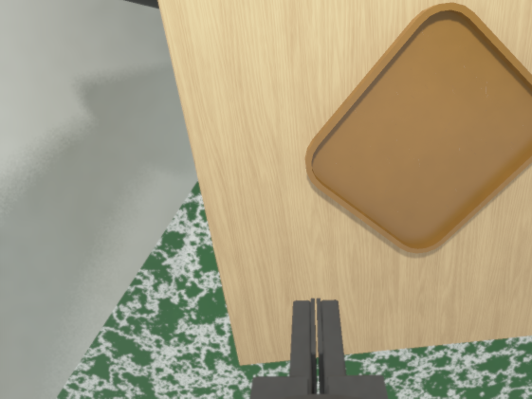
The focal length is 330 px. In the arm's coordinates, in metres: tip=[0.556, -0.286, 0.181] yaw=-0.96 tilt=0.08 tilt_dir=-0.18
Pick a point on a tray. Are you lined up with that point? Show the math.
Tray: at (432, 130)
Going straight down, the gripper lands at: (299, 152)
Gap right in the image ≈ 0.142 m
Gap up in the image ≈ 0.019 m
Image right, in the arm's axes = (cos(yaw), sin(yaw)) = (cos(-0.96), sin(-0.96)) = (0.574, -0.819)
Image up, in the arm's axes = (-sin(yaw), cos(yaw)) = (0.819, 0.574)
Move = gap right × image right + gap up × image up = 0.142 × (0.574, -0.819) + 0.019 × (0.819, 0.574) = (0.097, -0.105) m
Goal = tip + move = (0.556, -0.286) + (0.097, -0.105) = (0.653, -0.391) m
Distance to move = √(0.097² + (-0.105)²) = 0.143 m
Lined up (within 0.02 m)? 0.143 ≥ 0.02, so no
